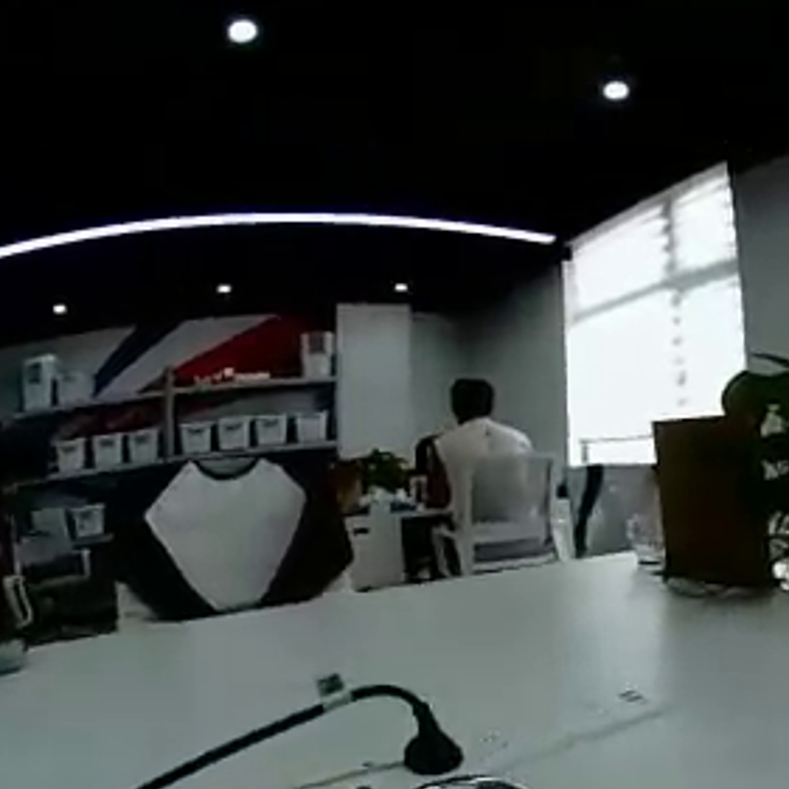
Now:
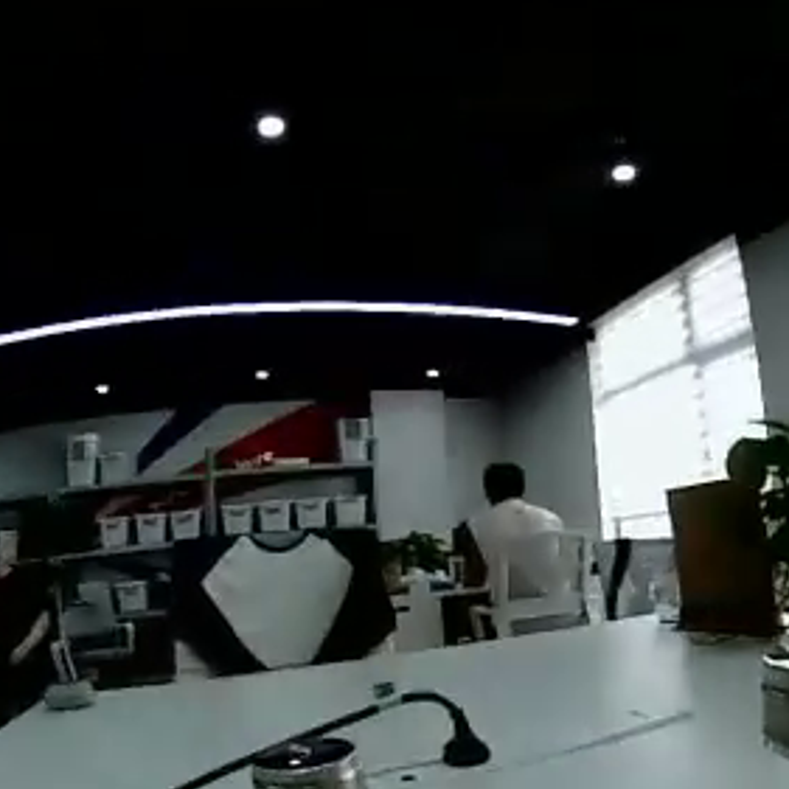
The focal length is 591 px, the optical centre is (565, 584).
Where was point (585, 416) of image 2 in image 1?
[556, 336]
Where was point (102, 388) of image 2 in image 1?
[59, 308]
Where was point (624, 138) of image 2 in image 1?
[621, 57]
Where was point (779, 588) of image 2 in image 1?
[772, 535]
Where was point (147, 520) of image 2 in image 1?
[104, 441]
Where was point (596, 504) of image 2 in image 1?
[564, 423]
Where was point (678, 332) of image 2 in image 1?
[658, 256]
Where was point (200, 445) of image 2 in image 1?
[159, 362]
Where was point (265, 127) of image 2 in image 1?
[237, 32]
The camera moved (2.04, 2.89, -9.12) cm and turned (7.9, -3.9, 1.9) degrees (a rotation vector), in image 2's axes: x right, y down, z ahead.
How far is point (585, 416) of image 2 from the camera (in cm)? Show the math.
Same point in image 1: (556, 336)
Lens distortion: too large to triangulate
Estimated depth: about 463.3 cm
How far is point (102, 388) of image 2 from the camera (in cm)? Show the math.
Same point in image 1: (59, 308)
Lens distortion: too large to triangulate
Estimated depth: about 369.5 cm
